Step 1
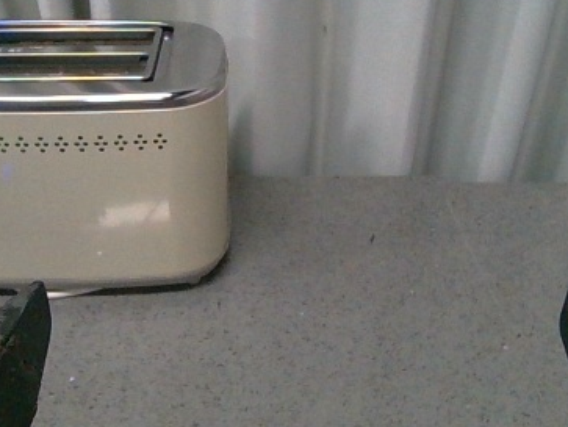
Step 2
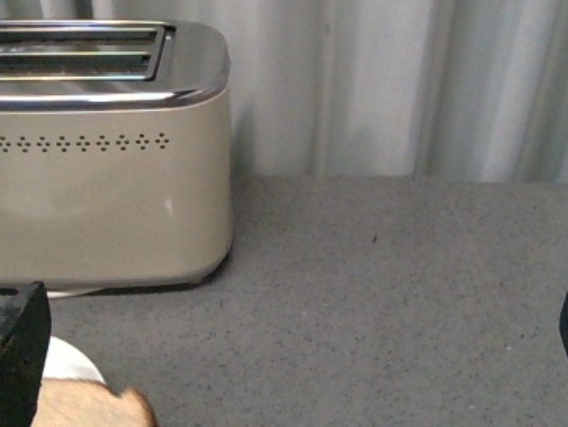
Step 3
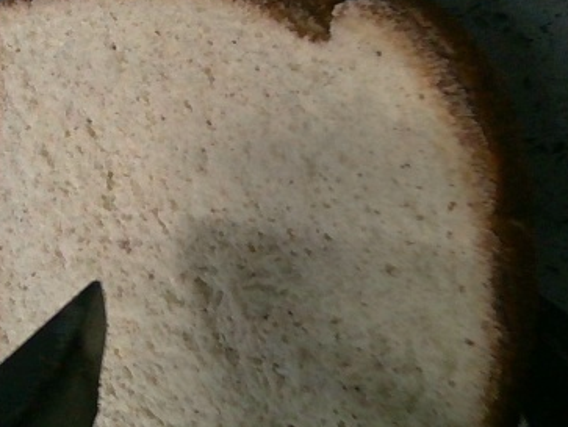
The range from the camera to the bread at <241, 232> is 108 mm.
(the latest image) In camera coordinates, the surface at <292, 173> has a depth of 99 mm.
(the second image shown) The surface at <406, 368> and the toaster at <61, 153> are 287 mm apart.
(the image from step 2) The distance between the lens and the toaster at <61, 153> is 417 mm.
